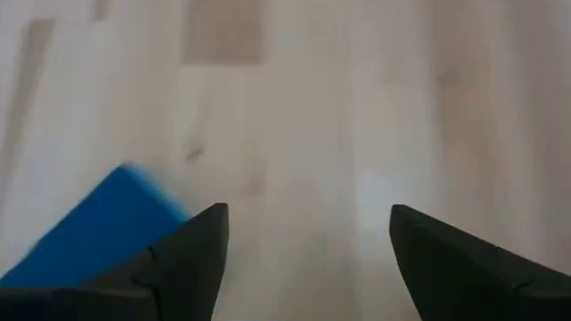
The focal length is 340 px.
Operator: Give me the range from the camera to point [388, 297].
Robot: 15.9 cm
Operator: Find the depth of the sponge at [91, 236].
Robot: 15.9 cm
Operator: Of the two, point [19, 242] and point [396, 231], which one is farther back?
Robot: point [19, 242]
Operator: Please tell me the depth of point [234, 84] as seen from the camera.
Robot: 18.6 cm
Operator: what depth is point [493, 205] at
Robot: 17.0 cm
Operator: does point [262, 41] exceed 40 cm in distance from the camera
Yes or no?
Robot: no
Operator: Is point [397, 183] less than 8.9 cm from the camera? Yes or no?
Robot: no
